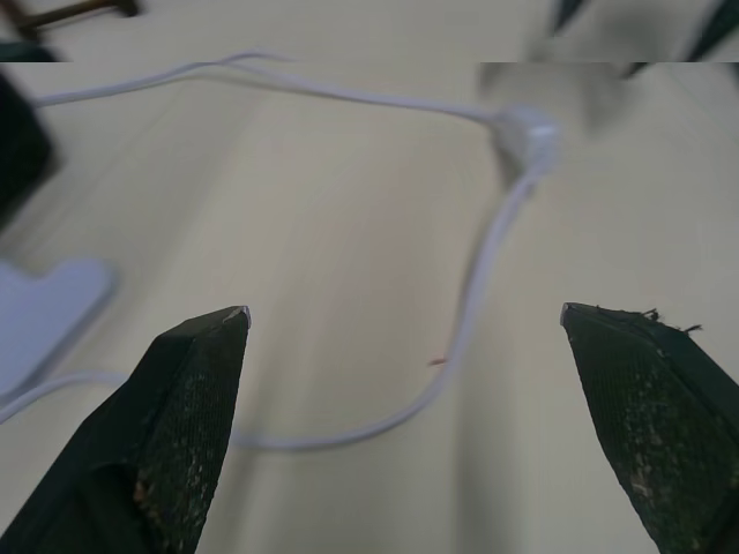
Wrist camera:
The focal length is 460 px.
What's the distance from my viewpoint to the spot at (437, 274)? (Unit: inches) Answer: The spot at (437, 274) sits about 8.6 inches away.
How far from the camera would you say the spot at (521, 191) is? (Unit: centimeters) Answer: Maybe 24.5 centimeters.
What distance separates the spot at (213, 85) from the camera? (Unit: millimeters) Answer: Roughly 347 millimeters.
